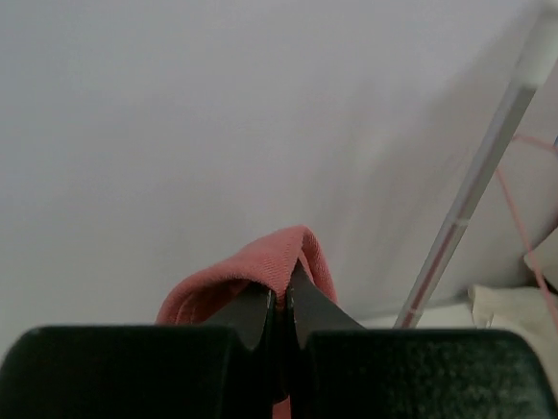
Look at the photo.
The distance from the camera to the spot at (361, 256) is 64.7 cm.
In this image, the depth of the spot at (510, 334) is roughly 3.4 cm.
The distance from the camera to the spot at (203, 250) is 55.9 cm.
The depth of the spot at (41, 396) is 3.1 cm.
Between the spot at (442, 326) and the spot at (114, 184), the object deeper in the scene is the spot at (442, 326).
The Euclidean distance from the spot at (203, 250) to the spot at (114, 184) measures 15.8 cm.
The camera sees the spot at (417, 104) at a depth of 50.6 cm.
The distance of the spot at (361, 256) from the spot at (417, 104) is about 26.8 cm.
